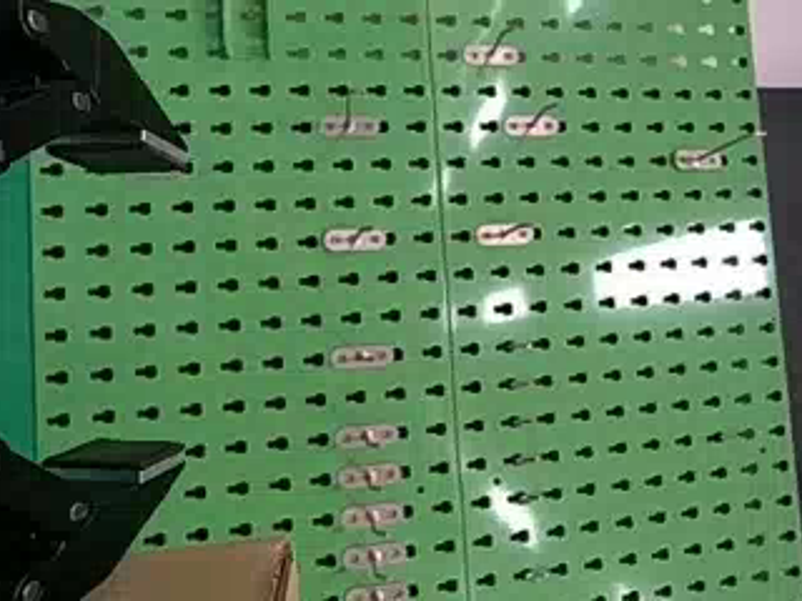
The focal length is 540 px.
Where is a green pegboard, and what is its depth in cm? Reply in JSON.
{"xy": [577, 396], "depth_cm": 81.6}
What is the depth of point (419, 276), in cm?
80.2
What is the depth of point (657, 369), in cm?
83.8
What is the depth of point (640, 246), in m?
0.846
